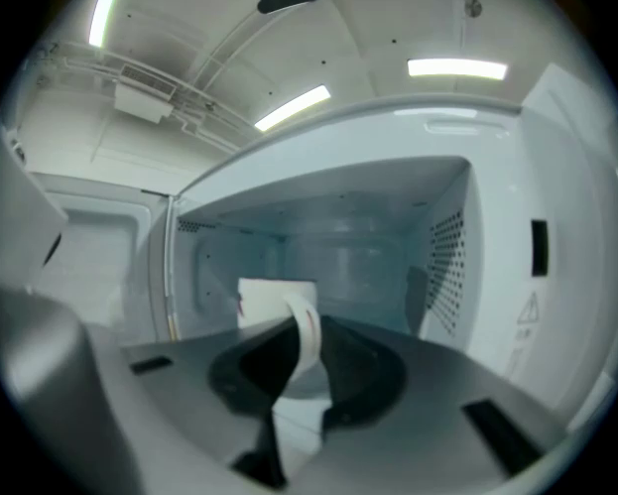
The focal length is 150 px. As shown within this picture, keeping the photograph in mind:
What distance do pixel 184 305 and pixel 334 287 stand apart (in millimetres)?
280

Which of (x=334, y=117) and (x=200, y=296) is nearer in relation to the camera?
(x=334, y=117)

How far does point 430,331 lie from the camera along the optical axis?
88mm

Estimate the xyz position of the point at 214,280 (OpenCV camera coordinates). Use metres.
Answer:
(-0.163, 0.057, 0.232)

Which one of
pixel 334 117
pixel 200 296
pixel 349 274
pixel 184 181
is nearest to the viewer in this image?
pixel 334 117

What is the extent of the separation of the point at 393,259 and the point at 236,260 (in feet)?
0.981

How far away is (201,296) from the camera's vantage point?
20.5 centimetres

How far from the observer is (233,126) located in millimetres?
2363

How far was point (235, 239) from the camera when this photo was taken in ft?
0.864

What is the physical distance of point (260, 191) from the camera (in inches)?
3.69

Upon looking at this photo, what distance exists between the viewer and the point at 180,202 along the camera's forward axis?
0.157 m

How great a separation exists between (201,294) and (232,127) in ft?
11.777

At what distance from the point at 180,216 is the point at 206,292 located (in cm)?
12.7

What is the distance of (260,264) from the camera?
1.089 ft

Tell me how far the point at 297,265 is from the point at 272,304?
0.254 m

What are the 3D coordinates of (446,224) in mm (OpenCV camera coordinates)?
(82, -13, 70)

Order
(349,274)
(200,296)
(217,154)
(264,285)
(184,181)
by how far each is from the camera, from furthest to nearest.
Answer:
(217,154) → (184,181) → (349,274) → (200,296) → (264,285)

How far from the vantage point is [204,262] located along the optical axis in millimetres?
211

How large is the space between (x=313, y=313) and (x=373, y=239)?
22.2cm

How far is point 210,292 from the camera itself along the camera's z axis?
22.3 centimetres

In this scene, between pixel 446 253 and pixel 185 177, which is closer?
pixel 446 253

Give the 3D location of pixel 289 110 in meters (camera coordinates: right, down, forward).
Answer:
(-0.277, -1.871, 1.607)

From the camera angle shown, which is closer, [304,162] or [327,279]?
[304,162]
